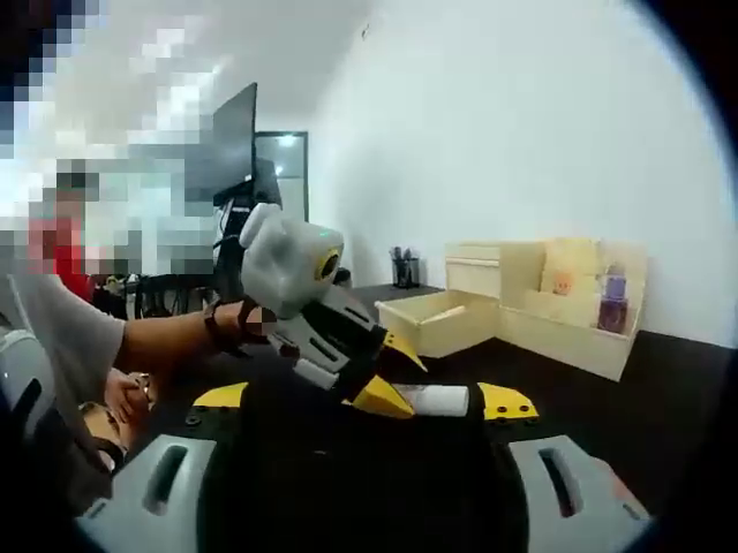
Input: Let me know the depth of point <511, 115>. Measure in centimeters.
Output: 41.6 centimeters
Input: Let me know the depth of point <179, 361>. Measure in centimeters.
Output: 23.5 centimeters
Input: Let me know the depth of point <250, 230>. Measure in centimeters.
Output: 16.0 centimeters
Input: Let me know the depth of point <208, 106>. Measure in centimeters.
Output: 164.6 centimeters
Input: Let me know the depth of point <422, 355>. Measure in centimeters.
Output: 29.0 centimeters
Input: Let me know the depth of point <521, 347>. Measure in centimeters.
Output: 28.7 centimeters
